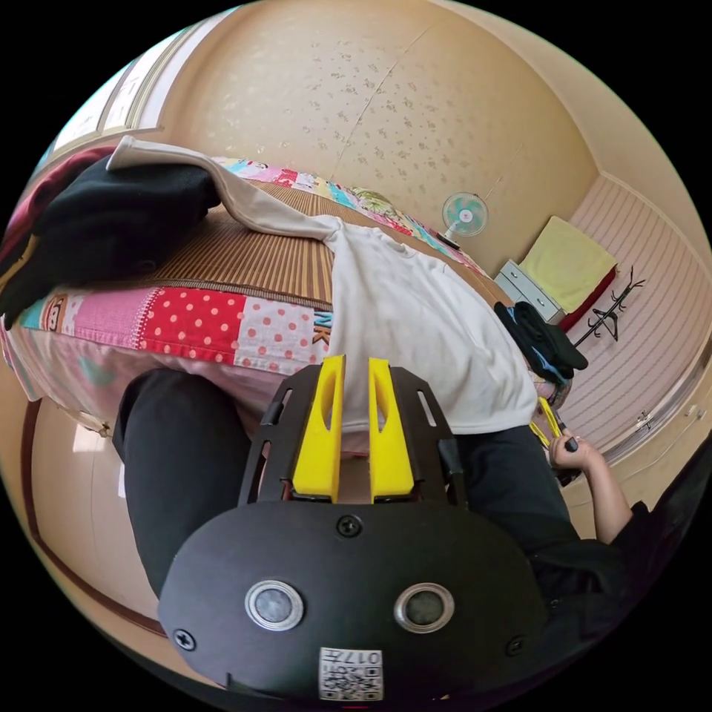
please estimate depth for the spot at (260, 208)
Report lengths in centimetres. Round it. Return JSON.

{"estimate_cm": 34}

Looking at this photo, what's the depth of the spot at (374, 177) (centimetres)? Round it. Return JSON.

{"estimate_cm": 138}

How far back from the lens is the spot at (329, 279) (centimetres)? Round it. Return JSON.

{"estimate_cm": 35}

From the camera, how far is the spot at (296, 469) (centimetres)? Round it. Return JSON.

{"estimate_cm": 7}

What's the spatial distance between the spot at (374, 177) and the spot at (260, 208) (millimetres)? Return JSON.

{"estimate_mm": 1679}

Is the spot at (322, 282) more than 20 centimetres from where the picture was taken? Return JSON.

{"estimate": true}

